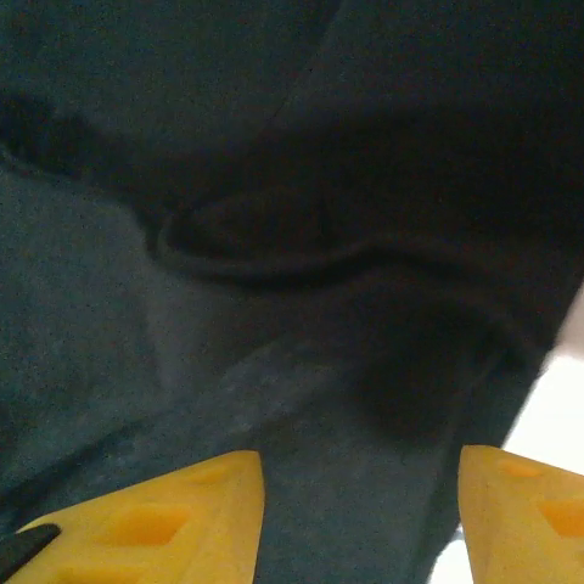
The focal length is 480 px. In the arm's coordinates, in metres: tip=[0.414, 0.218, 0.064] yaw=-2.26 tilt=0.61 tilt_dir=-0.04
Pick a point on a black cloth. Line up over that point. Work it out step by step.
Black cloth: at (296, 231)
Where the gripper would land: (420, 422)
Offset right in the picture ≈ -0.035 m
Offset up in the picture ≈ 0.055 m
Picture right, in the arm's axes = (cos(yaw), sin(yaw)) = (cos(-2.26), sin(-2.26)) = (-0.636, -0.772)
Picture up, in the arm's axes = (-sin(yaw), cos(yaw)) = (0.772, -0.636)
Move = offset right · picture right + offset up · picture up = -0.035 · (-0.636, -0.772) + 0.055 · (0.772, -0.636) = (0.065, -0.008) m
New position = tip + move = (0.414, 0.218) + (0.065, -0.008) = (0.479, 0.210) m
Length of the move = √(0.065² + (-0.008)²) = 0.065 m
Lined up already (within 0.02 m)? 0.065 ≥ 0.02, so no
